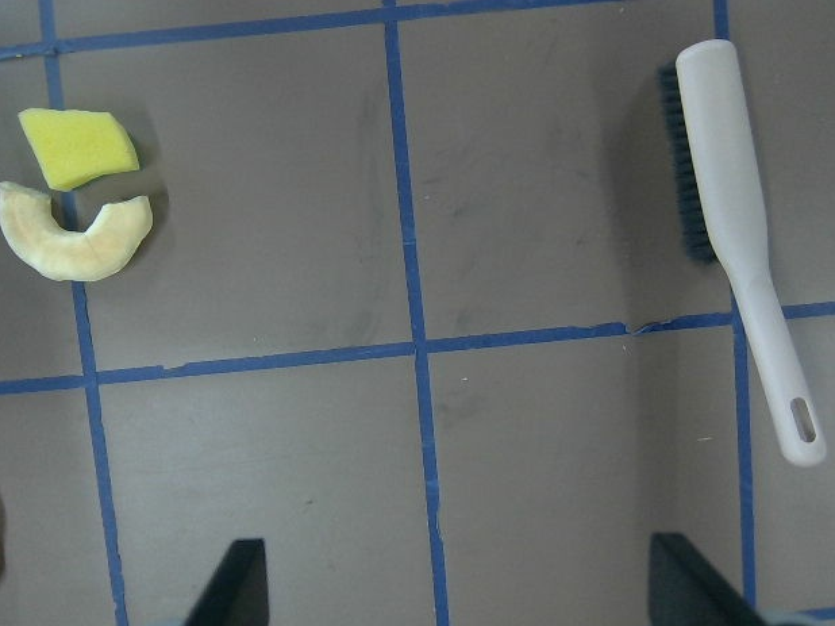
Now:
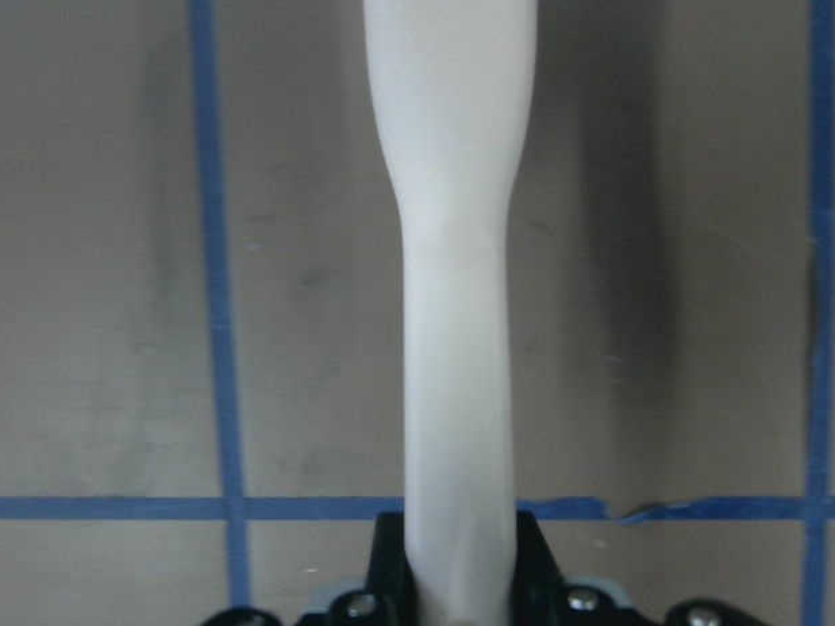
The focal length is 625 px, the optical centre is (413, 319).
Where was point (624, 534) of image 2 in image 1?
[638, 342]
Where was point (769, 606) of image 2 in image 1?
[718, 375]
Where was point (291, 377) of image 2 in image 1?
[449, 269]
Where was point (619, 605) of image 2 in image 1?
on the gripper
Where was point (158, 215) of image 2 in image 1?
[370, 183]
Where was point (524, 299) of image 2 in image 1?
[575, 215]
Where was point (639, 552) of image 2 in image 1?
[646, 351]
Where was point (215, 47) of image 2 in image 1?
[398, 87]
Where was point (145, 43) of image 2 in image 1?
[358, 87]
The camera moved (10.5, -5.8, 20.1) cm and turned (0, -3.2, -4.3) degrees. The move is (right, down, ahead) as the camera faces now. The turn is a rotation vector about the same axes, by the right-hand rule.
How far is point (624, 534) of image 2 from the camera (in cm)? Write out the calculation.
Match in image 1: (638, 342)
Lens distortion: small
Corrected for the turn = (638, 342) rotated by (0, 3.2, 4.3) degrees = (676, 361)
Disparity in y = 361 - 534 = -173 px
Pixels from centre = 361 - 319 = 42 px
Depth = (focal length · move down - pixels from centre · move ahead) / disparity = (625 · (-5.8) - 42 · 20.1) / (-173) = (-3625 - 844.2) / (-173) = -4469.2 / (-173) = 25.8 cm
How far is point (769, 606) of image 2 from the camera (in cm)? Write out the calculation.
Match in image 1: (718, 375)
Lens distortion: small
Corrected for the turn = (718, 375) rotated by (0, 3.2, 4.3) degrees = (757, 401)
Disparity in y = 401 - 606 = -205 px
Pixels from centre = 401 - 319 = 82 px
Depth = (focal length · move down - pixels from centre · move ahead) / disparity = (625 · (-5.8) - 82 · 20.1) / (-205) = (-3625 - 1648.2) / (-205) = -5273.2 / (-205) = 25.7 cm
